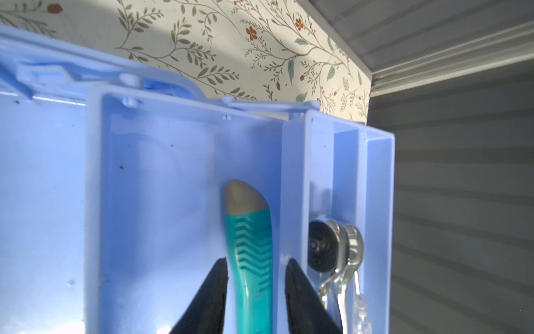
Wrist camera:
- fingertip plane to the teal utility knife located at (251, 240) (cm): 2.8
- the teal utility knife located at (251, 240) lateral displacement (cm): left 0.3
